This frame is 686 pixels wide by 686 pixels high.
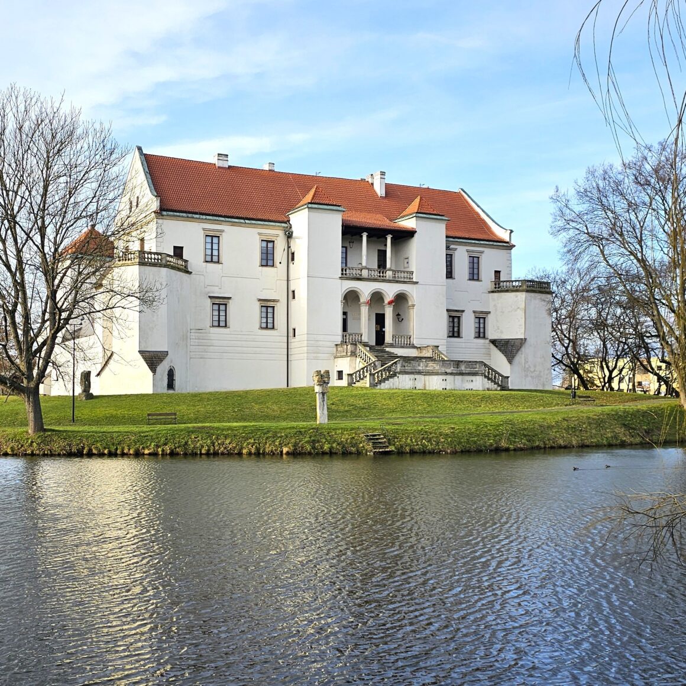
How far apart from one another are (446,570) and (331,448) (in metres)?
16.5

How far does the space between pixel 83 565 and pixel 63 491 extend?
7.91 meters

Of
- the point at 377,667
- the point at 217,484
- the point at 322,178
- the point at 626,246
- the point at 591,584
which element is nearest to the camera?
the point at 377,667

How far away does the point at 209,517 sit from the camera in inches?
685

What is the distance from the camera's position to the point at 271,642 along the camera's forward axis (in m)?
9.88

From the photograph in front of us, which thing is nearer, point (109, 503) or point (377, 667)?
point (377, 667)

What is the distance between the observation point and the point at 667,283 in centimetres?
708

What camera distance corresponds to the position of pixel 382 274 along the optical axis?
170 ft

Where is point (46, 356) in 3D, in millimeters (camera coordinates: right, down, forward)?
(-10489, 492, 30016)

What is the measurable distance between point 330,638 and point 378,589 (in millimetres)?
2204

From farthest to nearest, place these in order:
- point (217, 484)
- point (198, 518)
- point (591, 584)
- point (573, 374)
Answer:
point (573, 374) > point (217, 484) > point (198, 518) > point (591, 584)

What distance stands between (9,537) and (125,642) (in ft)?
21.9

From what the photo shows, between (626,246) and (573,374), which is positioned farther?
(573,374)

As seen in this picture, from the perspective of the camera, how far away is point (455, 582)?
492 inches

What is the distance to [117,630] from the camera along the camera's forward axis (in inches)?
406

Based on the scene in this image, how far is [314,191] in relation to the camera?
1970 inches

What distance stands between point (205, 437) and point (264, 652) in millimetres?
20529

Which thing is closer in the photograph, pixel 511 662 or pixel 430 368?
pixel 511 662

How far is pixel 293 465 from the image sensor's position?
25.9 m

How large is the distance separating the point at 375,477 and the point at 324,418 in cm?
911

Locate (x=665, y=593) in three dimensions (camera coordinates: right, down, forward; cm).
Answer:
(444, 346, 1171)

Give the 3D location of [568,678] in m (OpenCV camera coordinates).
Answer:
(2.35, 3.49, 8.85)

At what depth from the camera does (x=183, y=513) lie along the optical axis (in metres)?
17.9
